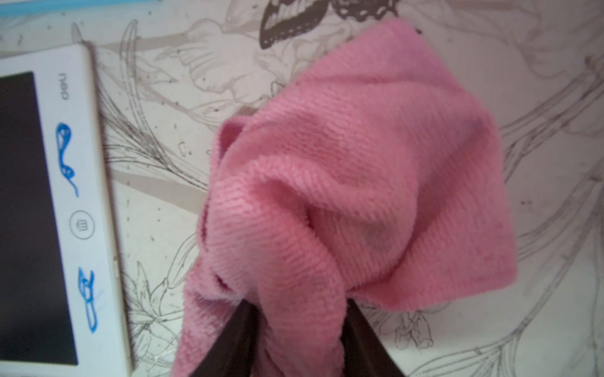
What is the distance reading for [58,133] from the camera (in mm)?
102

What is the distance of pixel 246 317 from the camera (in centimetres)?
6.9

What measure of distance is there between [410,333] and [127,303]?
0.142m

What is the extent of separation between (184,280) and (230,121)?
0.077 meters

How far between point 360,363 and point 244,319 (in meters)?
0.036

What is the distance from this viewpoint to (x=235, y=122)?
0.301ft

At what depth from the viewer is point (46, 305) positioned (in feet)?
0.373

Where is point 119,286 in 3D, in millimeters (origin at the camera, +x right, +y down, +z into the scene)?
(-91, 48, 109)

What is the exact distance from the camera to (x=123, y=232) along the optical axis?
107 millimetres

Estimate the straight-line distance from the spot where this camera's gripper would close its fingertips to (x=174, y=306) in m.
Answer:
0.065

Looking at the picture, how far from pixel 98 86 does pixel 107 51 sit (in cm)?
1.6

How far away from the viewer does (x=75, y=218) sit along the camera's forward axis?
4.23 inches

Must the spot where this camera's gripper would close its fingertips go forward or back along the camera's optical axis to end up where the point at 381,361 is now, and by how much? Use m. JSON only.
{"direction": "back", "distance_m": 0.042}

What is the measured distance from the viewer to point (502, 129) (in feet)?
0.286

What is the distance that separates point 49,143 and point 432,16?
182 millimetres

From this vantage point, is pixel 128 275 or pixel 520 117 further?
pixel 128 275

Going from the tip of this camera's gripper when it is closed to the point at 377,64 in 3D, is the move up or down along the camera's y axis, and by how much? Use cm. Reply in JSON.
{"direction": "up", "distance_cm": 9.5}

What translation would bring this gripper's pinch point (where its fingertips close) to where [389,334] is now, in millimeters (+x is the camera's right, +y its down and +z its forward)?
(43, 14, 4)

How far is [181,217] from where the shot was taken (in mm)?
103

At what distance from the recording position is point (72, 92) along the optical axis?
101 mm

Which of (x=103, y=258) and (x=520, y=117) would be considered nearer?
(x=520, y=117)

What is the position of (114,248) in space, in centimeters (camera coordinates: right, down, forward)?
(-9.2, 3.0, 10.7)

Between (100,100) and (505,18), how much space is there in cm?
18.0

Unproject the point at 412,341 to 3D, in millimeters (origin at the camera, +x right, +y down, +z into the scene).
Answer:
(54, 68, 98)
